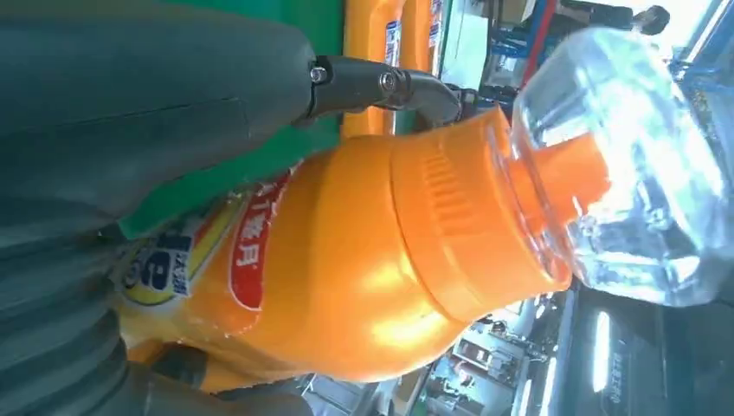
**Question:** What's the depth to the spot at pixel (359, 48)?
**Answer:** 42.1 cm or so.

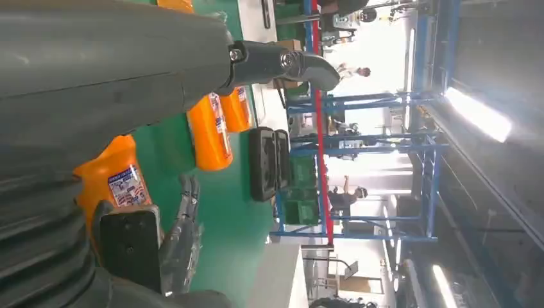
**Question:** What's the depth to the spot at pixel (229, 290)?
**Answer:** 71.4 cm or so.

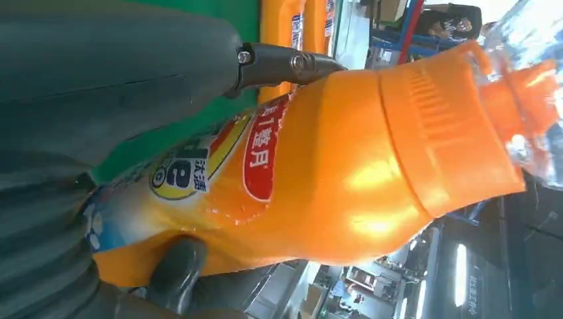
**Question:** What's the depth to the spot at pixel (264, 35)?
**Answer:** 43.6 cm or so.

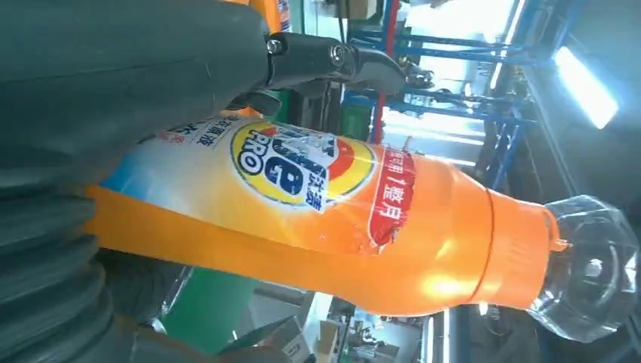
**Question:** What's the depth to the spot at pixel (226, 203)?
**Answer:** 12.3 cm or so.

